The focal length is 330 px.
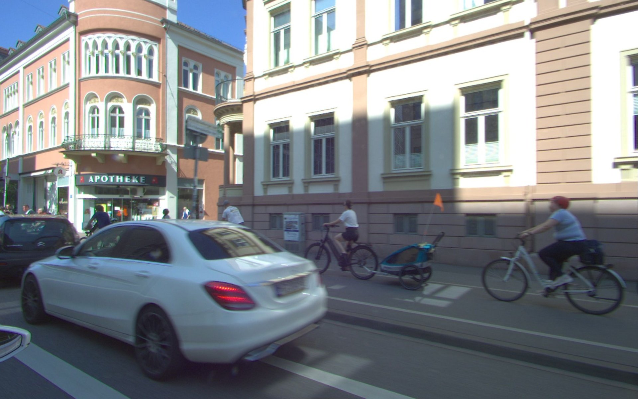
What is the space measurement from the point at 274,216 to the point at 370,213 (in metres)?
4.02

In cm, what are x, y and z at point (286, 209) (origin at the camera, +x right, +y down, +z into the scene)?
(-124, 13, 1215)

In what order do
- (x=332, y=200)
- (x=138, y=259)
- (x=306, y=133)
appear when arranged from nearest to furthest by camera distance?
(x=138, y=259)
(x=332, y=200)
(x=306, y=133)

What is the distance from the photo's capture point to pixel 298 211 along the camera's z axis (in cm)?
1186

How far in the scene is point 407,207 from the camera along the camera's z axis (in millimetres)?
9707

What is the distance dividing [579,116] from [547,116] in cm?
60

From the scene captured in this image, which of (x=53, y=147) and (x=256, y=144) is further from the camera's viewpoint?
(x=53, y=147)

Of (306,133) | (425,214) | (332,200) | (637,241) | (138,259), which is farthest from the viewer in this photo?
(306,133)

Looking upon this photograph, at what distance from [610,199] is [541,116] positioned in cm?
235

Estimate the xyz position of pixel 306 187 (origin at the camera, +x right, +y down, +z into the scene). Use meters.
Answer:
(-0.47, -0.64, 11.68)

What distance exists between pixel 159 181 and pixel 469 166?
65.6ft

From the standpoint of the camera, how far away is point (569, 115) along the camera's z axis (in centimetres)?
768

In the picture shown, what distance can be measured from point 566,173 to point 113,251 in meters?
9.14

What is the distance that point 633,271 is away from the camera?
23.0ft

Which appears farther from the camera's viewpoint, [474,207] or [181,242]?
[474,207]

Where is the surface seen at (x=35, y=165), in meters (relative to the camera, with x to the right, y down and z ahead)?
(-22.30, -3.05, 25.62)

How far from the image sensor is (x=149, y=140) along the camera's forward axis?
2196 centimetres

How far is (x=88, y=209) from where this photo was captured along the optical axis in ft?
72.5

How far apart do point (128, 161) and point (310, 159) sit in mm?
15221

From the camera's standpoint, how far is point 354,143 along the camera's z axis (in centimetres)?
1065

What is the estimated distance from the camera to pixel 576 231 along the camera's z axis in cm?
495

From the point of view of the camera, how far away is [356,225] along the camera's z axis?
286 inches

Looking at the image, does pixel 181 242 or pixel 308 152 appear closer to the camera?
pixel 181 242
